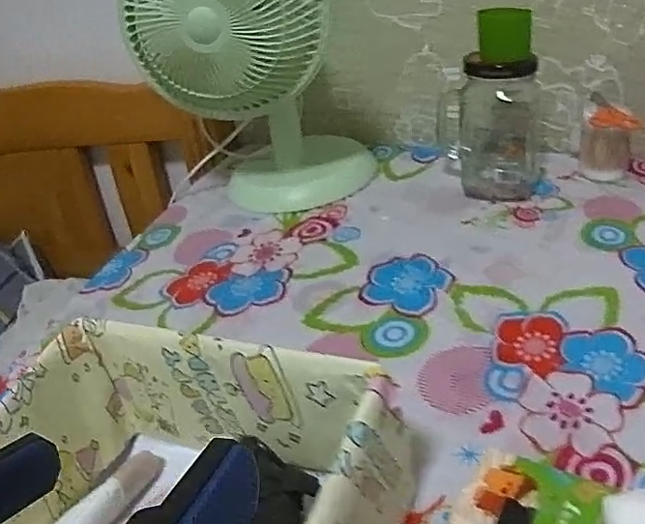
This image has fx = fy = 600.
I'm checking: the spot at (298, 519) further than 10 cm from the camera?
yes
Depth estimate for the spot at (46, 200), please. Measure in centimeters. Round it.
100
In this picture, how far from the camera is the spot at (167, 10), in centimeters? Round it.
49
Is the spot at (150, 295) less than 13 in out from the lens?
no
